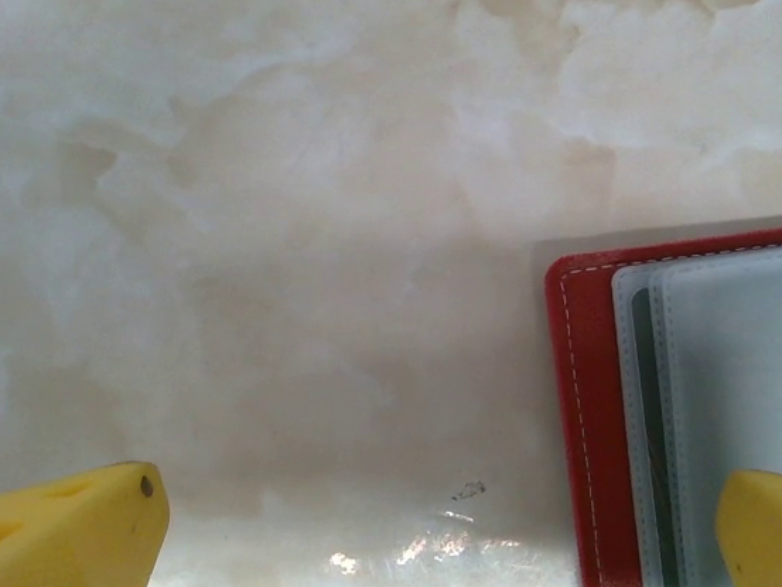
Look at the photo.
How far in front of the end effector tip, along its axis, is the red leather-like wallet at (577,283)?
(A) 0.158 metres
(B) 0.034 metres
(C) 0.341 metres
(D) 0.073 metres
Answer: B
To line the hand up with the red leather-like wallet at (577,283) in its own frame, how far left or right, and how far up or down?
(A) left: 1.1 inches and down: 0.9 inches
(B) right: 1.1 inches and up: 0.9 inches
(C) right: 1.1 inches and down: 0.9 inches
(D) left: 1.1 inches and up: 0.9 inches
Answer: B
